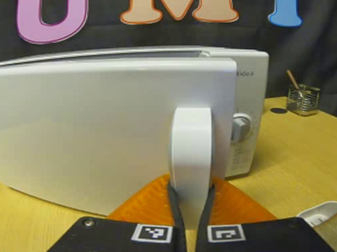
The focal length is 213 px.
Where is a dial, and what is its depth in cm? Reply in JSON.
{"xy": [239, 127], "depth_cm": 25.8}
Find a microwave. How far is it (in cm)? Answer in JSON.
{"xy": [249, 76], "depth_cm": 24.6}
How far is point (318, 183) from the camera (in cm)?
28.7
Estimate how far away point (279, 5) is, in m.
0.61
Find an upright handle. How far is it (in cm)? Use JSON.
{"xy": [191, 149], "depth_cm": 11.6}
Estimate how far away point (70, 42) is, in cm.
54.2
